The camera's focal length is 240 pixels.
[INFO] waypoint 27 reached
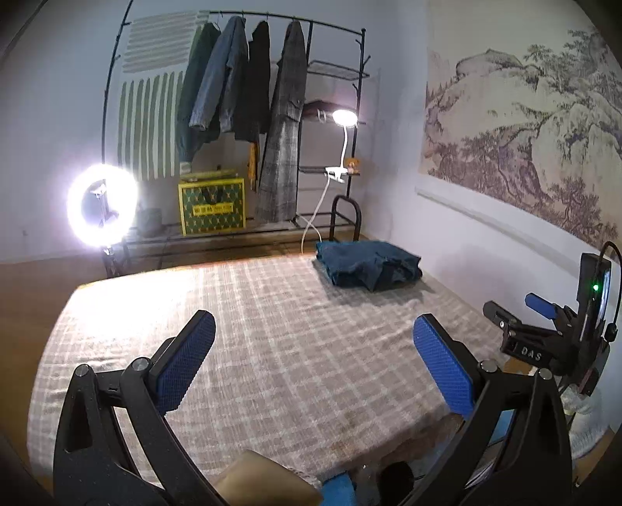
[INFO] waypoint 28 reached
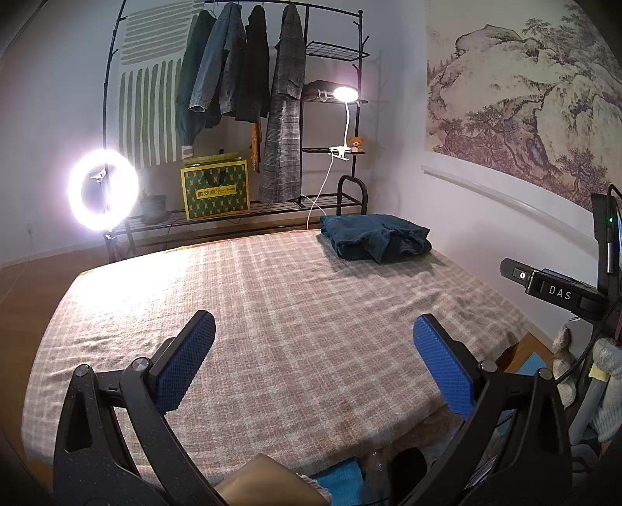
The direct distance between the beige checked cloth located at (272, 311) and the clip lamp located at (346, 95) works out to 100.2 cm.
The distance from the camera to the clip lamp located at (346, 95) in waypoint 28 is 95.3 cm.
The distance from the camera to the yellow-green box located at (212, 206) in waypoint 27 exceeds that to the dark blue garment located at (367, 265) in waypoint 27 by 45.1 cm.
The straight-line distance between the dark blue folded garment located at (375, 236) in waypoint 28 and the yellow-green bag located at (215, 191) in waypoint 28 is 85.3 cm.
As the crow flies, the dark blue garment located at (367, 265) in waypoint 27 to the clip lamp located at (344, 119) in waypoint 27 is 74.2 cm.
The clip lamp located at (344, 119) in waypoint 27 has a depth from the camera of 102.0 cm.
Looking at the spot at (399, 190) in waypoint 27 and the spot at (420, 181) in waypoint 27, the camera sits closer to the spot at (420, 181) in waypoint 27.
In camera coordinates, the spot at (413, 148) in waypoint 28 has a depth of 138.2 cm.
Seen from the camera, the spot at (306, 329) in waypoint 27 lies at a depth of 52.1 cm.
